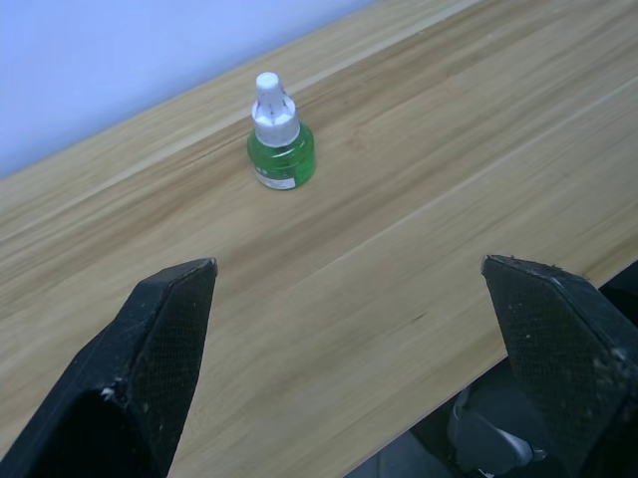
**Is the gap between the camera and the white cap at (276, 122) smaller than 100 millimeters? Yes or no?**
No.

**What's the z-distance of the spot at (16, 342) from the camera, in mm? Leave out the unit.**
251

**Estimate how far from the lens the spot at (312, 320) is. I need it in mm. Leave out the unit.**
248

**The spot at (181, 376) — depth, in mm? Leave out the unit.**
74

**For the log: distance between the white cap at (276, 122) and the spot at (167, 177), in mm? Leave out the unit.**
111

